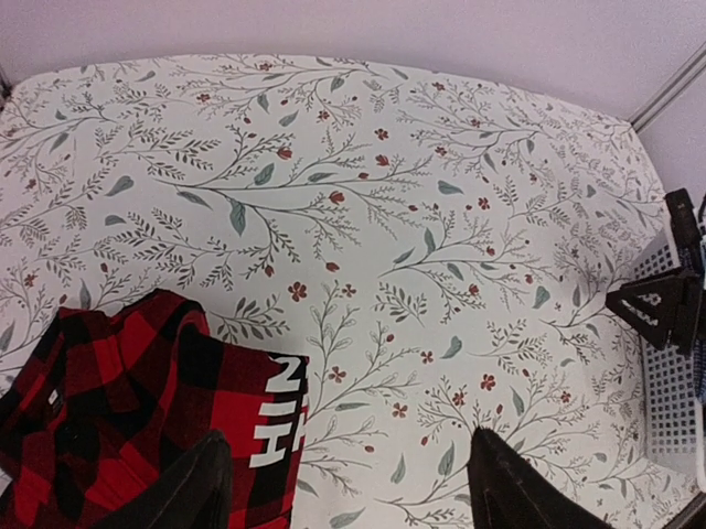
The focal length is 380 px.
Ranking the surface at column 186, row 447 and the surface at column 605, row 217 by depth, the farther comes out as the surface at column 605, row 217.
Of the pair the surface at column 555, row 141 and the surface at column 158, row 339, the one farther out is the surface at column 555, row 141.
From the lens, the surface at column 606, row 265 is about 16.7 inches away.
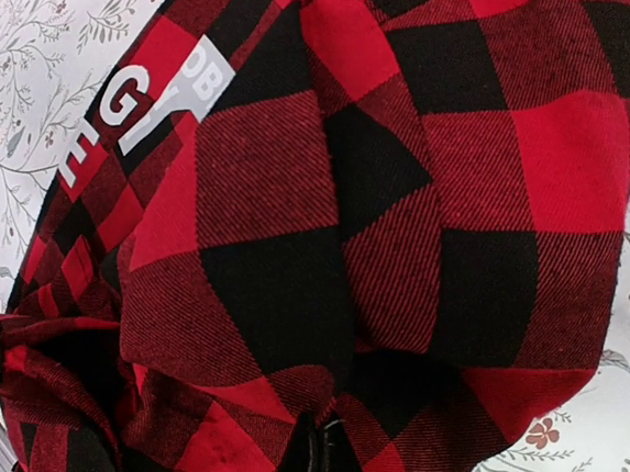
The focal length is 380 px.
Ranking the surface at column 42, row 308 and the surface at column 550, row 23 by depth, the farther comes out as the surface at column 42, row 308.
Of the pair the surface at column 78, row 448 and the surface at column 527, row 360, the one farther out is the surface at column 78, row 448.
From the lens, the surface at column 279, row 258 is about 3.2 inches away.
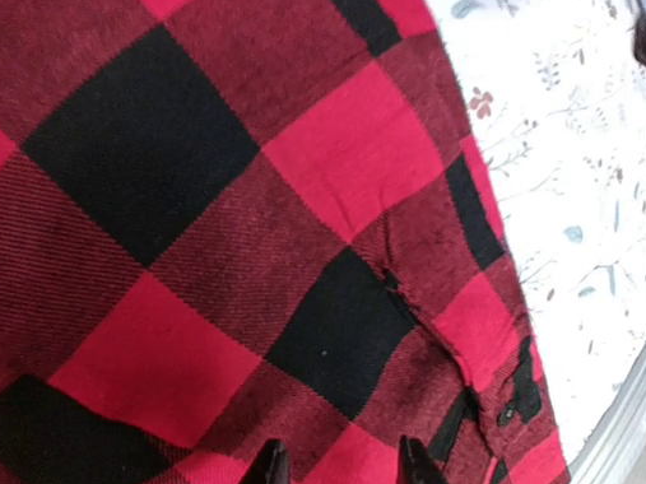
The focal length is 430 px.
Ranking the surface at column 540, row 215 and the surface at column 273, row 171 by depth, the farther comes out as the surface at column 540, row 215.
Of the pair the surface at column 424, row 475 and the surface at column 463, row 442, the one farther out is the surface at column 463, row 442.
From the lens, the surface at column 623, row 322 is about 9.7 inches away.
